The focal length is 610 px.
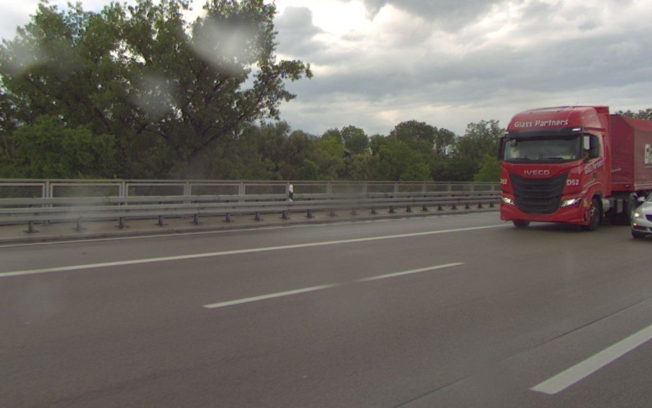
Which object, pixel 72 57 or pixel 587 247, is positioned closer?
pixel 587 247

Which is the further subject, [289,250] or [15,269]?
[289,250]

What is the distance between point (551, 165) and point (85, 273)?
50.6 ft

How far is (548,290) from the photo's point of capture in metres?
8.96

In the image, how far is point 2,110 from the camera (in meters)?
41.6

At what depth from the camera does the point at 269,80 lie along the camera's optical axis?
117 ft

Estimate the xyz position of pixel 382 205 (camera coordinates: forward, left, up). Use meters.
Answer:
(25.43, -2.18, -0.03)

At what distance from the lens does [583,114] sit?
19.9 metres

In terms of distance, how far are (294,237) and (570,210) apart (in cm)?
896

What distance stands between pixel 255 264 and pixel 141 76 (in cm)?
2220

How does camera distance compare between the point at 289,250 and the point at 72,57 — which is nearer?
the point at 289,250

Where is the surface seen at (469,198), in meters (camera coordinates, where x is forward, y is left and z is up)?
(31.23, -6.82, 0.29)

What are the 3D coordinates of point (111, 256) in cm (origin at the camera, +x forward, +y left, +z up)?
(1116, 408, -97)

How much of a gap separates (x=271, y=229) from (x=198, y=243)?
444 cm

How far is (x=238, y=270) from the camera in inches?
388

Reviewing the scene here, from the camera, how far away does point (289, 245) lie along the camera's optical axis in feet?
45.4

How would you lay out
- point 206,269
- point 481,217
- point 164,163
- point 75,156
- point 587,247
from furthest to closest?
point 164,163 > point 75,156 > point 481,217 > point 587,247 > point 206,269

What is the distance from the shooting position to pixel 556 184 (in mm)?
20029

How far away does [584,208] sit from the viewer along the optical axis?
19639 millimetres

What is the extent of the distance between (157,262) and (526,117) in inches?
570

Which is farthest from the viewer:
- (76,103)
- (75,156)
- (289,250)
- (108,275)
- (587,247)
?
(76,103)

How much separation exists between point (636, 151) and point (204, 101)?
21310mm

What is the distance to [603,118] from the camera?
68.2 ft
